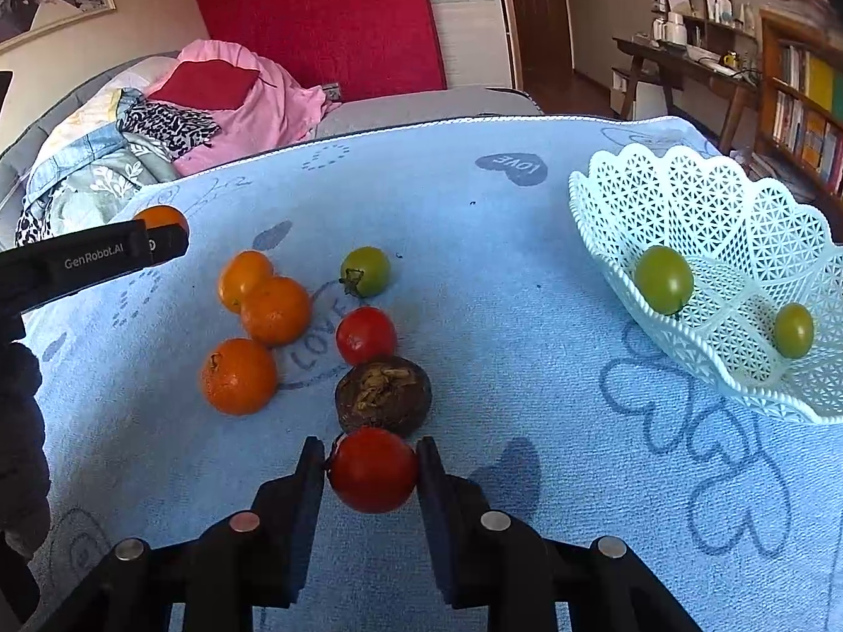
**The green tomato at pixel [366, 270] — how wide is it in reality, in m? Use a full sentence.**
The width across the green tomato at pixel [366, 270] works out to 0.028 m.

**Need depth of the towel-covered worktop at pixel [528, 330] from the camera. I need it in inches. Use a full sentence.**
From the lens, the towel-covered worktop at pixel [528, 330] is about 7.2 in away.

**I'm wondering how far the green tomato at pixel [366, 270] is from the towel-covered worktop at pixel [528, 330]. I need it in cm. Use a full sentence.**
As the crow flies, the towel-covered worktop at pixel [528, 330] to the green tomato at pixel [366, 270] is 9.2 cm.

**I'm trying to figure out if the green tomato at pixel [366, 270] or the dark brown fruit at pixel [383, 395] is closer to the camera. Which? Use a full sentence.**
Of the green tomato at pixel [366, 270] and the dark brown fruit at pixel [383, 395], the shallower in depth is the dark brown fruit.

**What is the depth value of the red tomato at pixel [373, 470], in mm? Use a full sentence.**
The red tomato at pixel [373, 470] is at a depth of 107 mm.

